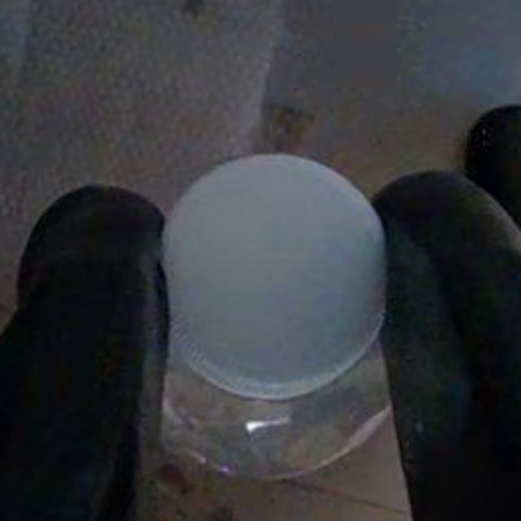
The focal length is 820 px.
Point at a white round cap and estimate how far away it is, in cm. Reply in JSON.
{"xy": [274, 242], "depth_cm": 9.7}
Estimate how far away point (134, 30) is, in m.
0.650
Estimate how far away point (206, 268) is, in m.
0.097
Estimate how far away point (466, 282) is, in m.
0.079
